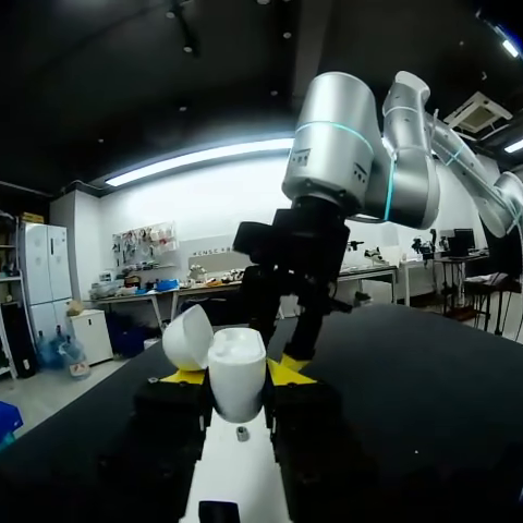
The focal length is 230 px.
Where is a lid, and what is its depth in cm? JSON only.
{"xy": [187, 335], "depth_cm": 9.7}
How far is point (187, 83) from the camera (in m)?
2.063
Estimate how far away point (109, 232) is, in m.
3.390
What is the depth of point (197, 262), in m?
3.186
